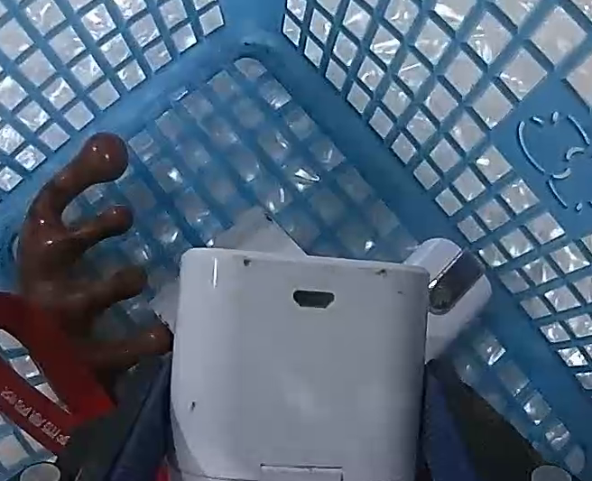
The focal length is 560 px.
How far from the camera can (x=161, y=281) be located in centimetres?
19.1

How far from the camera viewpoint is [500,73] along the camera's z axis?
12.3 centimetres

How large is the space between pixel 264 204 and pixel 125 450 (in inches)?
4.88

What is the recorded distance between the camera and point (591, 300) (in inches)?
5.85

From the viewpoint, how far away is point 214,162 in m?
0.20

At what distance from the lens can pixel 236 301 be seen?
0.334ft

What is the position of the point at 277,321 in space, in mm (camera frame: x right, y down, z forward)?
(-3, 15, 101)

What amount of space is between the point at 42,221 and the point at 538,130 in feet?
0.52

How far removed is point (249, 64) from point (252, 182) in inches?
1.86

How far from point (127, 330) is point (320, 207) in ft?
0.27

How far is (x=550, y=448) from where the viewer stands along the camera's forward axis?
18.2cm

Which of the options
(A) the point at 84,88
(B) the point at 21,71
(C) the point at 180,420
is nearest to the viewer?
(C) the point at 180,420

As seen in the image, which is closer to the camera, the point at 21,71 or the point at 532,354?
the point at 21,71

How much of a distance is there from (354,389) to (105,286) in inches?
4.16

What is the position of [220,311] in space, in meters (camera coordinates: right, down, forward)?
(-0.014, 0.013, 0.102)

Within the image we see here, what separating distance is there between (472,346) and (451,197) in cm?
5.5

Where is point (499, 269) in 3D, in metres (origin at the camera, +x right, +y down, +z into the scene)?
(0.070, 0.010, 0.180)

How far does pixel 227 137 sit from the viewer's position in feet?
0.66

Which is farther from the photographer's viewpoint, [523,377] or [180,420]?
[523,377]

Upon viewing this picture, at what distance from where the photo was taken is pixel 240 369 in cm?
10.0

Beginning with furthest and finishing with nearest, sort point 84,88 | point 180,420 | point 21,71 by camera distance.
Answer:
point 84,88 → point 21,71 → point 180,420

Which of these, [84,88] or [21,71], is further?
[84,88]

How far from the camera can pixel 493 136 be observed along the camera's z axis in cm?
14.2
